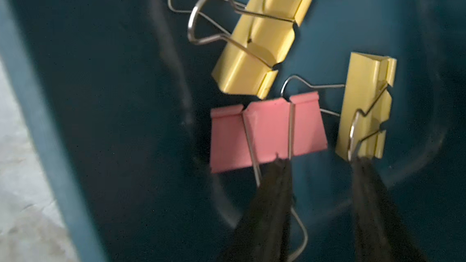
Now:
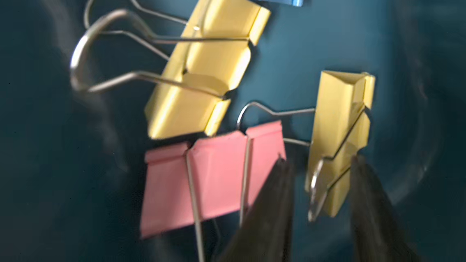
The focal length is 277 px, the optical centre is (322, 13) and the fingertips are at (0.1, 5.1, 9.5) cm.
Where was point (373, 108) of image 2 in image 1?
[394, 87]
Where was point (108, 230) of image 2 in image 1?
[186, 164]
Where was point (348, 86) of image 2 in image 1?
[375, 63]
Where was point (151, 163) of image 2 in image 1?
[215, 118]
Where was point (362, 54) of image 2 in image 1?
[385, 40]
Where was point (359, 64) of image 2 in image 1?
[382, 48]
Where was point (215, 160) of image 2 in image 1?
[265, 120]
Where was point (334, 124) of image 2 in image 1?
[362, 96]
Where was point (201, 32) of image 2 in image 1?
[262, 10]
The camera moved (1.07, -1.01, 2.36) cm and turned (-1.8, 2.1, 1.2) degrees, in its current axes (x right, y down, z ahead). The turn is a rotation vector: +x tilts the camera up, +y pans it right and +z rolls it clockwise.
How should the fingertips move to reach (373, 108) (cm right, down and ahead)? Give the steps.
In image 1: (394, 87)
Lens distortion: small
With the camera's turn undone = (394, 87) rotated by (1.8, -2.1, -1.2) degrees = (384, 76)
Shift in y = 76 − 108 = -32 px
Pixels from centre = 76 − 13 = 63 px
Depth = (focal length × move down − pixels from centre × move ahead) ÷ shift = (277 × (-1.01) − 63 × 2.36) ÷ (-32) = (-279.77 − 148.68) ÷ (-32) = -428.45 ÷ (-32) = 13.4 cm
Right of the camera ≈ 2.5 cm
Down from the camera ≈ 4.3 cm
From the fingertips = (right, down, depth) − fingertips = (2.5, 4.3, 13.4) − (0.1, 5.1, 9.5) = (2.4, -0.8, 3.9) cm
Between the fingers? no
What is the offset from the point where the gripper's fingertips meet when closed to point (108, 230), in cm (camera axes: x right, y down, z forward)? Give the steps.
In image 1: (186, 164)
Lens distortion: small
With the camera's turn undone = (186, 164) rotated by (1.8, -2.1, -1.2) degrees = (179, 158)
Shift in y = 158 − 230 = -72 px
Pixels from centre = 158 − 13 = 145 px
Depth = (focal length × move down − pixels from centre × move ahead) ÷ shift = (277 × (-1.01) − 145 × 2.36) ÷ (-72) = (-279.77 − 342.2) ÷ (-72) = -621.97 ÷ (-72) = 8.6 cm
Right of the camera ≈ -6.7 cm
Down from the camera ≈ 6.3 cm
From the fingertips = (right, down, depth) − fingertips = (-6.7, 6.3, 8.6) − (0.1, 5.1, 9.5) = (-6.8, 1.2, -0.9) cm
Between the fingers? no
